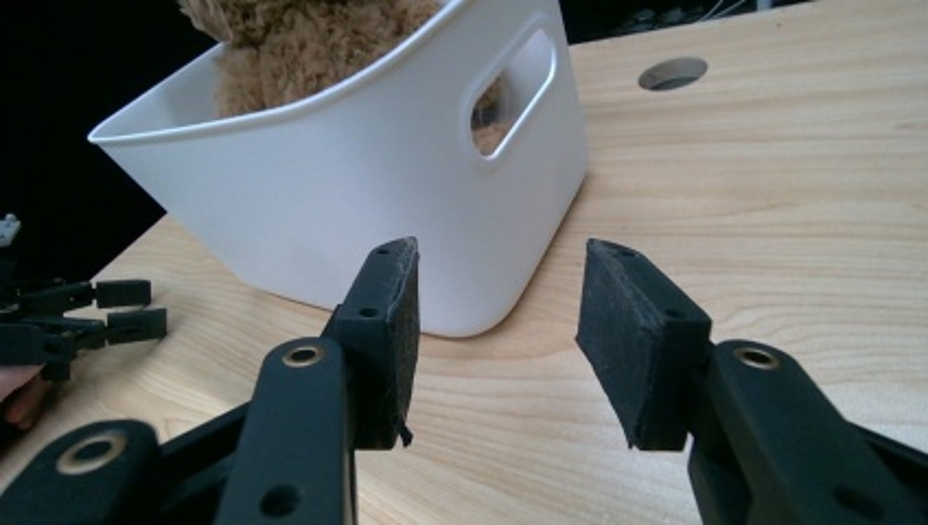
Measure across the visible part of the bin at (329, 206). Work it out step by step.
Actual size ~ 25.3 cm
Opposite edges: (180, 222), (584, 143)
Size in pixels = sqrt((584 - 180)**2 + (222 - 143)**2) = 412 px
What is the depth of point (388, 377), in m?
0.08
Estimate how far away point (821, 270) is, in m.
0.21
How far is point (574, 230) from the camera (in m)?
0.29
